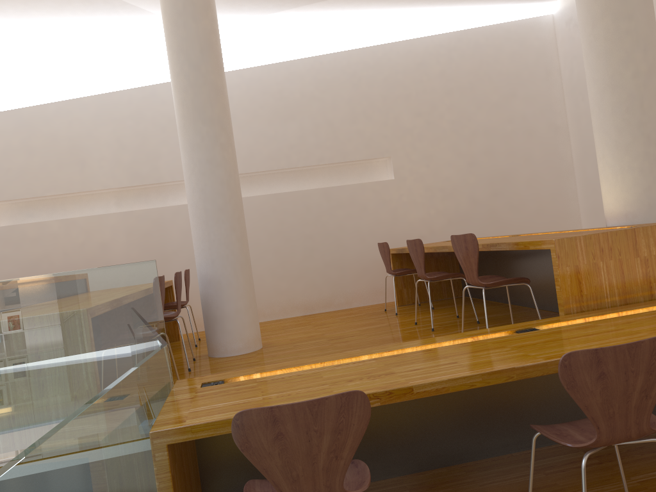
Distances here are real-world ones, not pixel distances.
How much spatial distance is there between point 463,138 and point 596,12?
313cm

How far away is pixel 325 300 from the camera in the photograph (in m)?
6.34

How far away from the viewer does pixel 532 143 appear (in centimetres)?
676

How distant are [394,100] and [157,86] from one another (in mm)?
2626

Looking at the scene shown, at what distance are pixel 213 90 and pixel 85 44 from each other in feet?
8.74

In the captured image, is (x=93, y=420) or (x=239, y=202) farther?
(x=239, y=202)

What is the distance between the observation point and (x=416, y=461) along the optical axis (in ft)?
8.68

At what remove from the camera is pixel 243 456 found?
99.5 inches

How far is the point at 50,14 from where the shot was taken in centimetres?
543

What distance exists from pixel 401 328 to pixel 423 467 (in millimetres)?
1913

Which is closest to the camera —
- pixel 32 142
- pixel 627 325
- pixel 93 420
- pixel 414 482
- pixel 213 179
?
pixel 93 420

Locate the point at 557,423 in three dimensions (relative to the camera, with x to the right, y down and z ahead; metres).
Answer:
(1.11, 0.86, 2.76)

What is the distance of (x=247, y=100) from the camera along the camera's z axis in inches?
246

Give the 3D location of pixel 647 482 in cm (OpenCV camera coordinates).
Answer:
(127, 94, 226)

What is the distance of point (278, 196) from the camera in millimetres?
6281

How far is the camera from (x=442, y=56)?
21.7ft

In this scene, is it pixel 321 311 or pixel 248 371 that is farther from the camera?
pixel 321 311

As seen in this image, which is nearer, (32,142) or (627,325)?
(627,325)

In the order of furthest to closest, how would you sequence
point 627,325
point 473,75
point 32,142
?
1. point 473,75
2. point 32,142
3. point 627,325

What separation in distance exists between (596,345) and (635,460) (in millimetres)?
753

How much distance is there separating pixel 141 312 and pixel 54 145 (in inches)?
166

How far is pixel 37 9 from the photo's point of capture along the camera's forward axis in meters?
5.30

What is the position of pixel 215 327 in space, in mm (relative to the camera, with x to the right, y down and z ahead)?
(-855, 621, 4322)
